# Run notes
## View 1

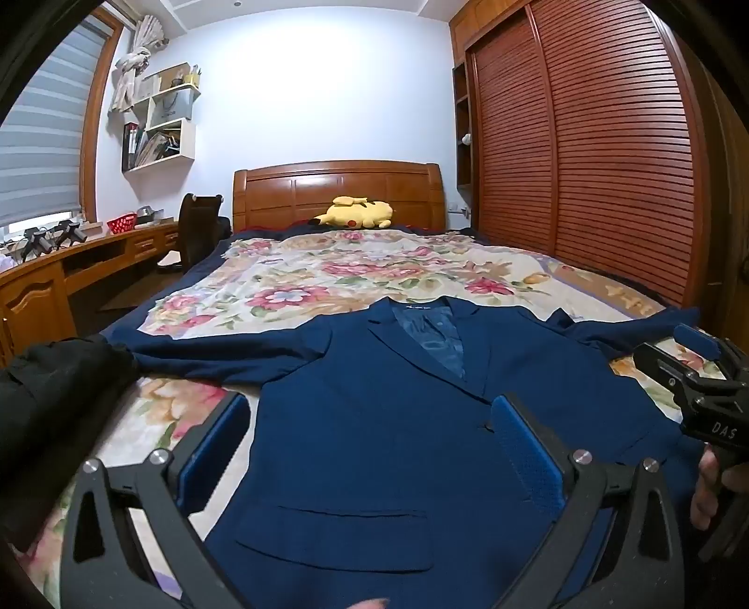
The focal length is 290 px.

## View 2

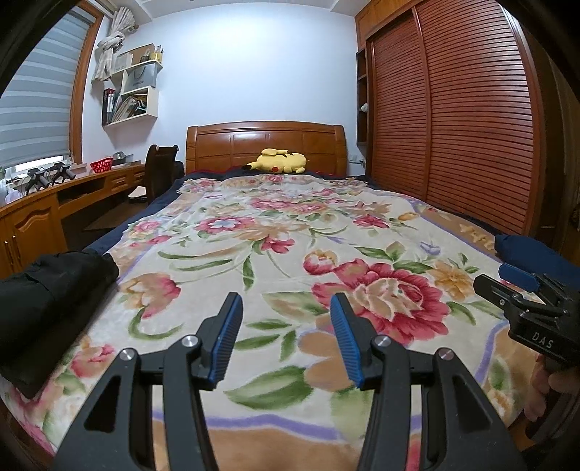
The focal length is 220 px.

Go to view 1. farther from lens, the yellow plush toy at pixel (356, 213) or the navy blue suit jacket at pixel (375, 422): The yellow plush toy
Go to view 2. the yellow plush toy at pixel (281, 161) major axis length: 400 mm
